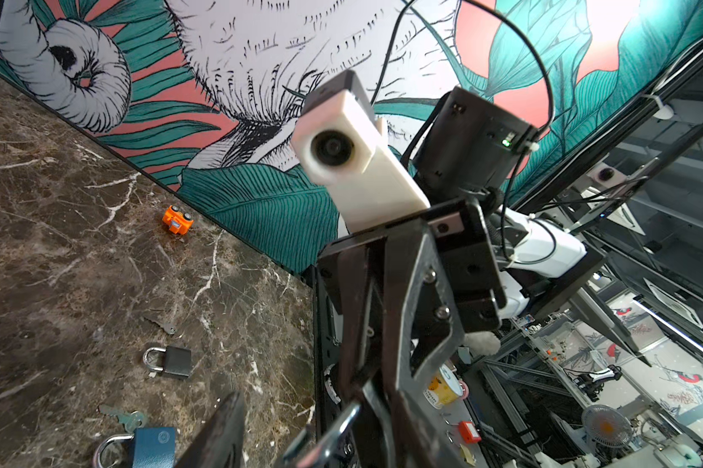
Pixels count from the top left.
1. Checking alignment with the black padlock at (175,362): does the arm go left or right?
left
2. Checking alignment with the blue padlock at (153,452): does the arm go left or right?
left
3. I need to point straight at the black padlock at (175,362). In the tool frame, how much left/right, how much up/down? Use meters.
left 0.154 m, down 0.167 m
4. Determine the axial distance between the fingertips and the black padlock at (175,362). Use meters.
0.170 m
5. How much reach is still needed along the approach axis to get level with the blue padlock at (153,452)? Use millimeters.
87 mm
